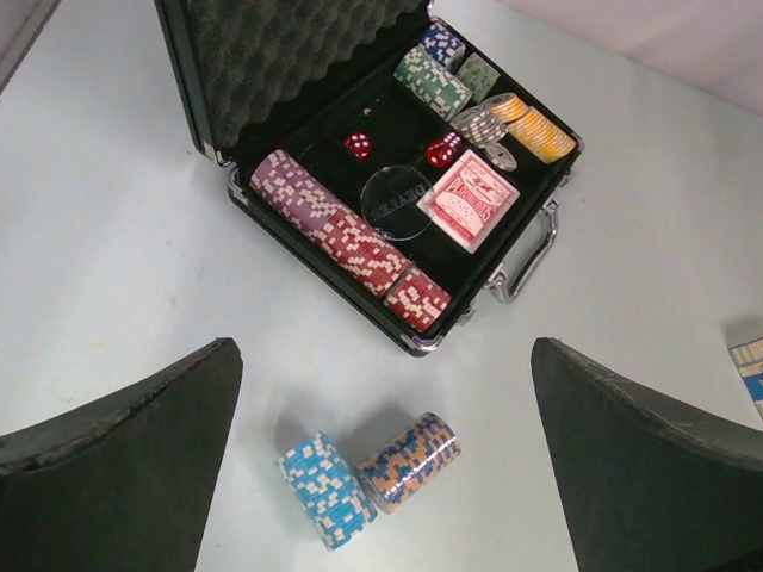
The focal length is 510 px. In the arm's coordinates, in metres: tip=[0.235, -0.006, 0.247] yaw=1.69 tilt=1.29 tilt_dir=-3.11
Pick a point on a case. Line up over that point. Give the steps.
Case: at (285, 64)
Where the gripper would land: (287, 437)
Gap right in the picture ≈ -0.028 m
Gap up in the picture ≈ 0.262 m
Picture right, in the arm's axes = (cos(yaw), sin(yaw)) = (cos(1.69), sin(1.69)) = (-0.119, 0.993)
Picture up, in the arm's axes = (-sin(yaw), cos(yaw)) = (-0.993, -0.119)
Move = gap right * picture right + gap up * picture up = -0.028 * (-0.119, 0.993) + 0.262 * (-0.993, -0.119) = (-0.257, -0.059) m
Goal = tip + move = (0.235, -0.006) + (-0.257, -0.059) = (-0.022, -0.065) m
Length of the move = sqrt((-0.257)^2 + (-0.059)^2) = 0.264 m
Lined up already (within 0.02 m)? 0.264 >= 0.02, so no
